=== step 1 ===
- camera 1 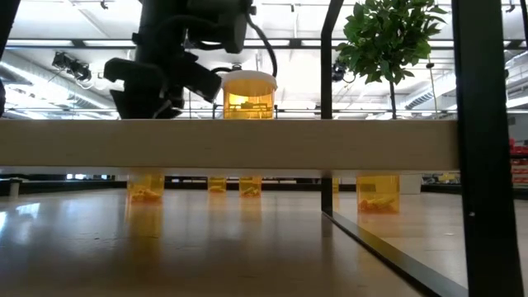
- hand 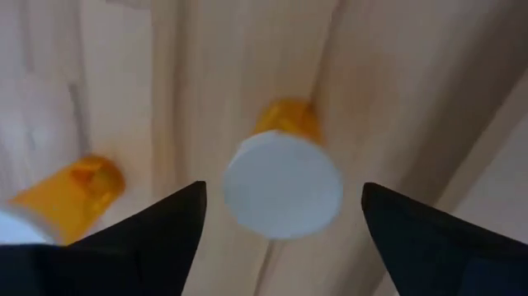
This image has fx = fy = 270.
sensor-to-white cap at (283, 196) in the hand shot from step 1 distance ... 10 cm.
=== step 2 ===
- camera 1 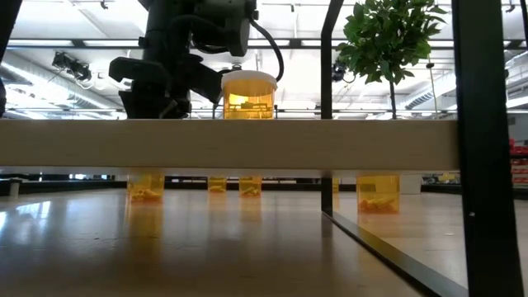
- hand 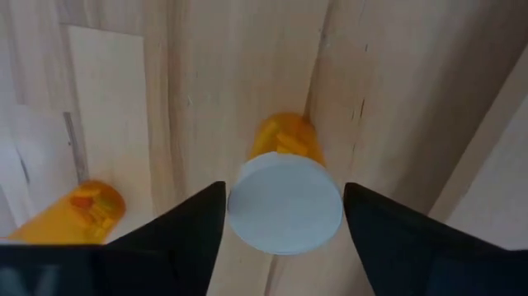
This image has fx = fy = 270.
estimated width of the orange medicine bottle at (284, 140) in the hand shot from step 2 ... 4 cm.
